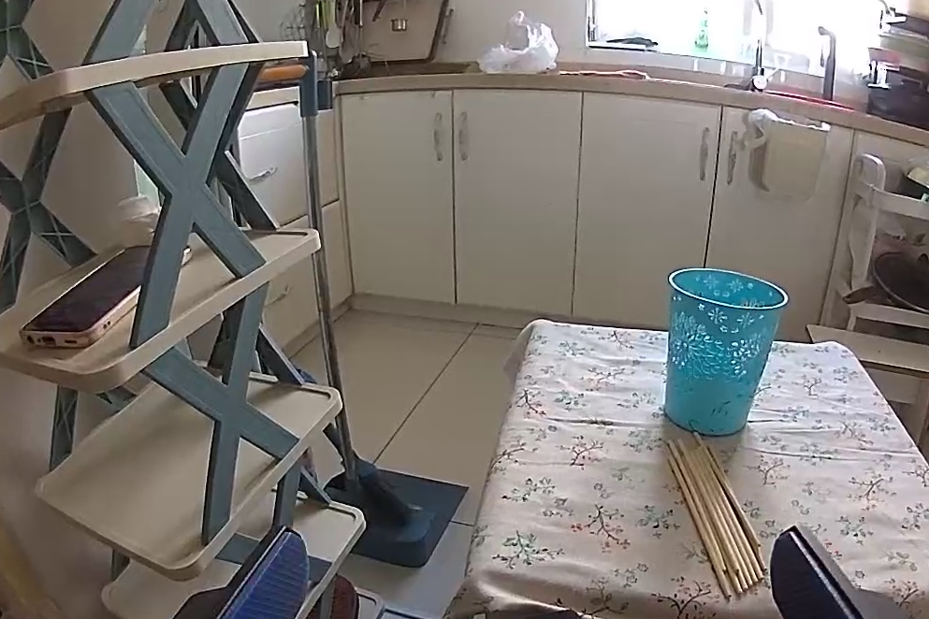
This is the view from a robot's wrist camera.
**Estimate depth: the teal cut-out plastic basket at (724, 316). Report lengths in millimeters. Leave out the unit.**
556

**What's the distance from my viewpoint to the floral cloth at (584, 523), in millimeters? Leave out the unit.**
506

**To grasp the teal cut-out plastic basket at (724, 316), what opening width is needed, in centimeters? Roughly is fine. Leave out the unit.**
11

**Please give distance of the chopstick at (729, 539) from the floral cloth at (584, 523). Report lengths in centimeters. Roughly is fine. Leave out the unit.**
13

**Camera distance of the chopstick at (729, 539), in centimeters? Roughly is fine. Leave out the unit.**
49

